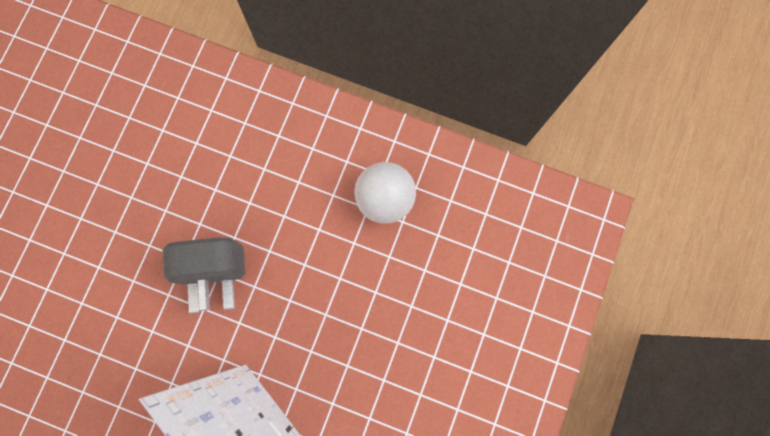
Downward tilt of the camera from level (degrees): 80 deg
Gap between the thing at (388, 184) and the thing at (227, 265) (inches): 3.1 inches
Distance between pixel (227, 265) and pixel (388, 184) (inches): 4.3 inches
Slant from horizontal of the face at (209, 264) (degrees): 0 deg
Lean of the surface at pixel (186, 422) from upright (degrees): 0 deg
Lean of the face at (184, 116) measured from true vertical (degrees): 90 deg
